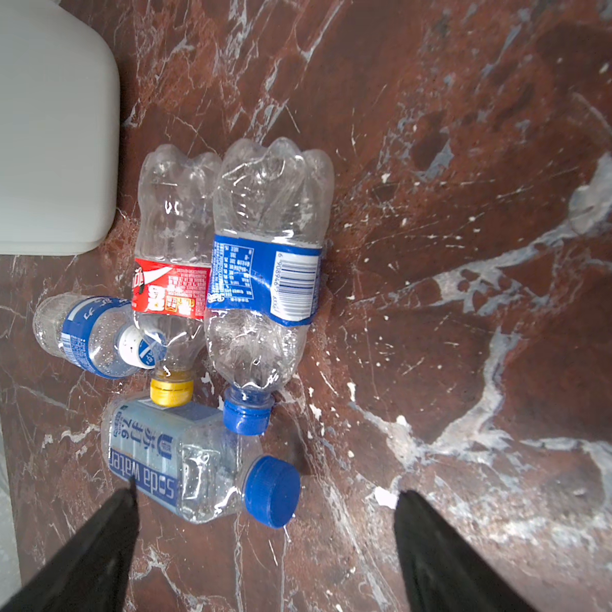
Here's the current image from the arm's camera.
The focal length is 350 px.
If you tore the picture into two strips with a vertical tear separating the blue cap seen at (272,489) from the yellow cap seen at (170,393), which strip would the yellow cap seen at (170,393) be on, the right or left strip?
left

From the viewpoint of someone looking back toward the camera, is the yellow cap seen at (170,393) left of the blue cap seen at (272,489)?
no

